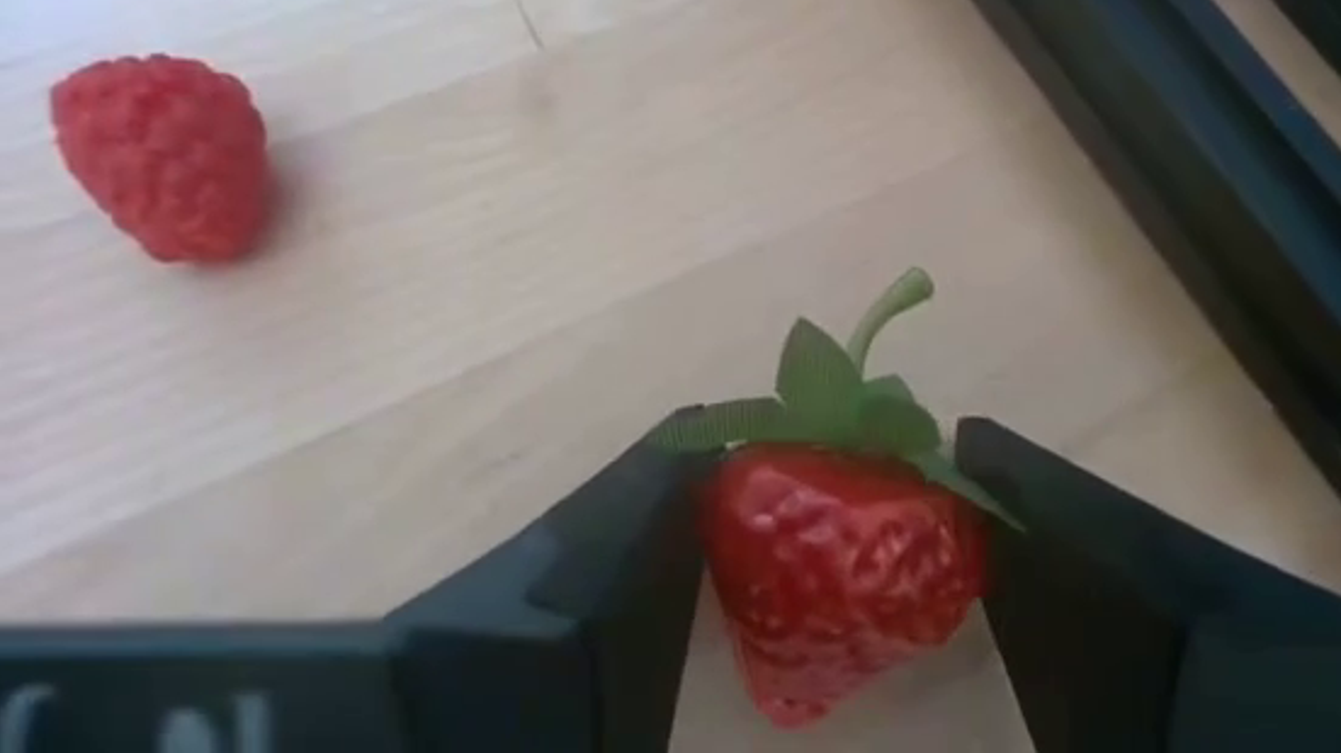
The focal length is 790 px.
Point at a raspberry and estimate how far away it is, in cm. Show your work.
Position in the image: (163, 151)
Edges: (145, 57), (186, 261)
Size in the image = √((186 − 145)² + (261 − 57)²) = 208 px
Physical size ≈ 2.8 cm
Distance from the camera = focal length × physical size ÷ size in the image = 790 × 2.8 ÷ 208 = 10.6 cm
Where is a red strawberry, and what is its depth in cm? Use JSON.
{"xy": [844, 572], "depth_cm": 8.2}
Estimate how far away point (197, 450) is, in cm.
10.6
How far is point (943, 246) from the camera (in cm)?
12.5
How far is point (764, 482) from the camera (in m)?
0.088
